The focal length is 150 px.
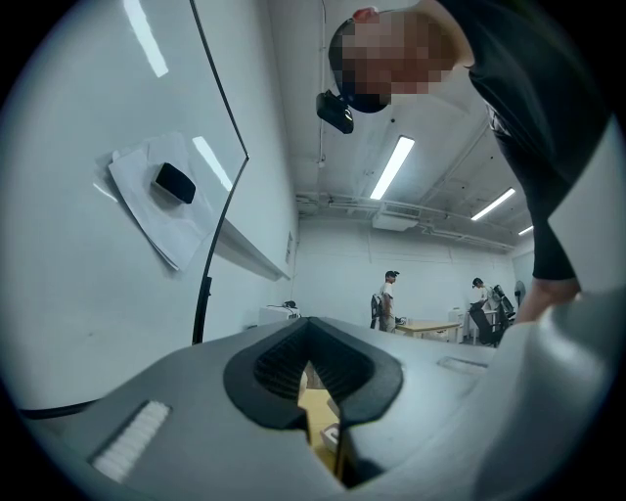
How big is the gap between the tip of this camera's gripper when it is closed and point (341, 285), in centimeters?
314.0

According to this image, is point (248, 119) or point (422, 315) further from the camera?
point (422, 315)

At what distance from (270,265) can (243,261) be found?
0.623 meters

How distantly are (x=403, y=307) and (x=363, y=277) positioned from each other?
1.202 meters

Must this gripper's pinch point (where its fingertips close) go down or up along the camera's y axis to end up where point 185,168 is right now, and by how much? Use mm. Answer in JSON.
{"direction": "up", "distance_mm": 266}

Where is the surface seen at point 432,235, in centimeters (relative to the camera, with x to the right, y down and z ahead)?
(337.2, -40.6, 348.3)

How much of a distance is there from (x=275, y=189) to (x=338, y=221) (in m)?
2.276

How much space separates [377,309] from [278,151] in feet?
8.705

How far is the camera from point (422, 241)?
3.429 m

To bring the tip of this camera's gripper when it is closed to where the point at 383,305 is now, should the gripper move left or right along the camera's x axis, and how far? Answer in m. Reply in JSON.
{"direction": "right", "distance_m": 1.090}

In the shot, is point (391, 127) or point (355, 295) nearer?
point (391, 127)

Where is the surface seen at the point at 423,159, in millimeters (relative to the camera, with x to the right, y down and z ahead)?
(2032, -1664, 2104)

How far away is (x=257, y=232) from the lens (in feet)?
3.984

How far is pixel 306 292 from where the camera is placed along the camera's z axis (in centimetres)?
305.2

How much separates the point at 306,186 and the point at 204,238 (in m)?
2.712

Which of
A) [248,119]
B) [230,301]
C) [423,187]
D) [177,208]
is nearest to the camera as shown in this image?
[177,208]

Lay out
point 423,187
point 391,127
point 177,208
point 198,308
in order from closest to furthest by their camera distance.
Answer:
point 177,208 → point 198,308 → point 391,127 → point 423,187

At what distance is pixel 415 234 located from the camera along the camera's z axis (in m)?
3.491

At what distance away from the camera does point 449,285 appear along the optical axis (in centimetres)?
303.3

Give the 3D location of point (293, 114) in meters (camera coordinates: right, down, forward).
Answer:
(-0.258, -1.811, 1.561)

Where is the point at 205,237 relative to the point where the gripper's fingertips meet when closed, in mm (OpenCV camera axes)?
(-353, -93, 303)

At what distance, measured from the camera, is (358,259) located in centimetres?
328.9

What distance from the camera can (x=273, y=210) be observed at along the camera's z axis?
5.307 ft

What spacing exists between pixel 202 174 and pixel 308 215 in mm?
3371

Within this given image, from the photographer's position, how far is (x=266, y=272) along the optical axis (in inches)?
78.01

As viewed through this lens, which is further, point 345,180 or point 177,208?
point 345,180

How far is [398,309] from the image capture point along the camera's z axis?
9.595 feet
